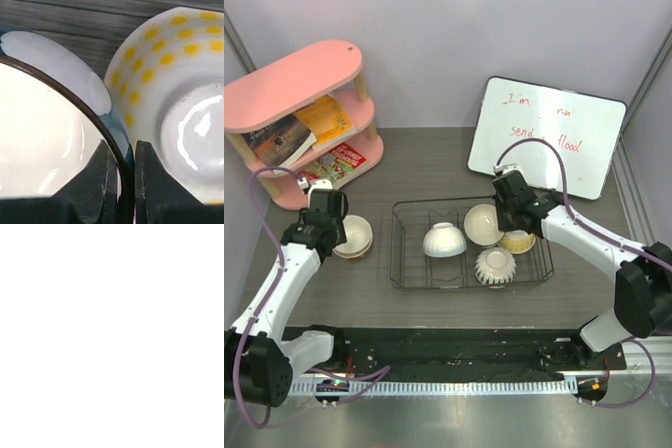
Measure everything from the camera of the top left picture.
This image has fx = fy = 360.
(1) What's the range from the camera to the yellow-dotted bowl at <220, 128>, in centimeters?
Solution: Roughly 16.9 cm.
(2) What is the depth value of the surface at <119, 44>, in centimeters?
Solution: Estimated at 23.7 cm.
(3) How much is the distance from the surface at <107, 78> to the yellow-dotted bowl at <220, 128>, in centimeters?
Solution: I get 7.5 cm.
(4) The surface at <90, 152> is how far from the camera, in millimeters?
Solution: Roughly 159 mm from the viewpoint.
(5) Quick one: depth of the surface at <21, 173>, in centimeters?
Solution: Its depth is about 17.2 cm.
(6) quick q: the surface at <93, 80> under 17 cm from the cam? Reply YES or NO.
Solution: YES
